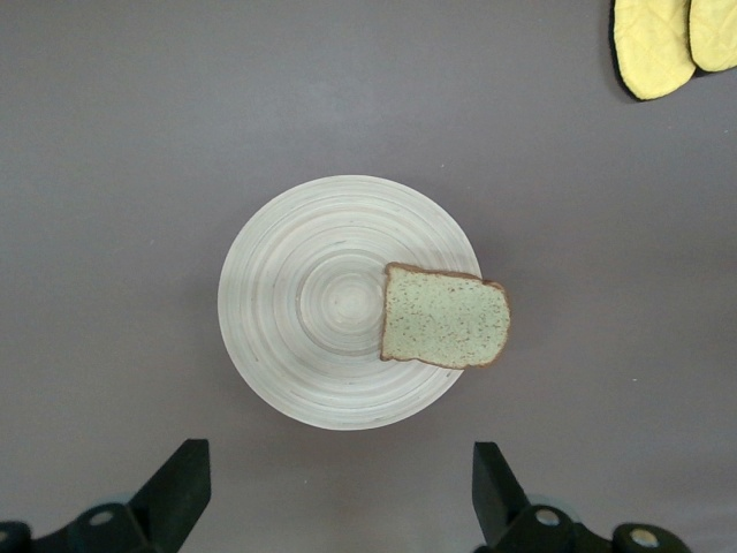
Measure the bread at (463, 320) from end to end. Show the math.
Actual size ≈ 13.8 cm
Edges: (385, 310), (508, 326)
Size in pixels = √((508 - 385)² + (326 - 310)²) = 124 px
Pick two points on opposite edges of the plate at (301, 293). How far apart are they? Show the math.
Actual size ≈ 30.0 cm
Edges: (321, 426), (368, 176)
Size in pixels = √((368 - 321)² + (426 - 176)²) = 254 px
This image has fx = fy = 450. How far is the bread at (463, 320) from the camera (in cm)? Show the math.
Depth = focal length · actual size / size in pixels = 450 · 13.8 / 124 = 50.1 cm
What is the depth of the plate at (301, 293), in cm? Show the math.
Depth = focal length · actual size / size in pixels = 450 · 30.0 / 254 = 53.1 cm
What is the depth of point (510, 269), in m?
0.543
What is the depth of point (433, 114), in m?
0.498
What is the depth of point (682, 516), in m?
0.644
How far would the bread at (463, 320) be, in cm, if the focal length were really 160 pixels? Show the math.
Depth = focal length · actual size / size in pixels = 160 · 13.8 / 124 = 17.8 cm
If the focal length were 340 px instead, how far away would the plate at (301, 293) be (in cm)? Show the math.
Depth = focal length · actual size / size in pixels = 340 · 30.0 / 254 = 40.2 cm
